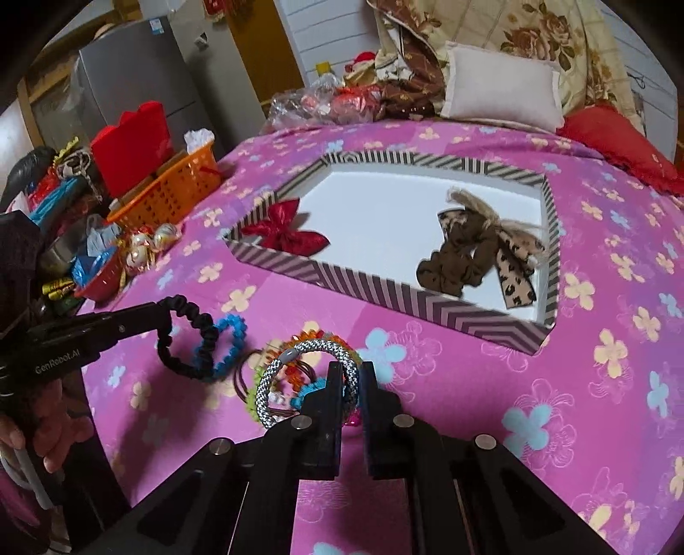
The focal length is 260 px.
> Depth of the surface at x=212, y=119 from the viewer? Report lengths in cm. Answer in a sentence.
The estimated depth of the surface at x=212, y=119 from the camera is 131.5 cm.
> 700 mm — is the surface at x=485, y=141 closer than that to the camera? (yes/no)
yes
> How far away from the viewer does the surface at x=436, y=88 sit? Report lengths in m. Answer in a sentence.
The distance between the lens and the surface at x=436, y=88 is 0.602 m.
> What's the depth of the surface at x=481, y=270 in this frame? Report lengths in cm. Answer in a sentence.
The estimated depth of the surface at x=481, y=270 from the camera is 18.9 cm.
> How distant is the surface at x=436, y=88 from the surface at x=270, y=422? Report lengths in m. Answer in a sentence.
The surface at x=270, y=422 and the surface at x=436, y=88 are 0.958 m apart.
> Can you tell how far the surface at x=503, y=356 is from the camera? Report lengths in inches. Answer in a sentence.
The z-distance from the camera to the surface at x=503, y=356 is 6.1 in.
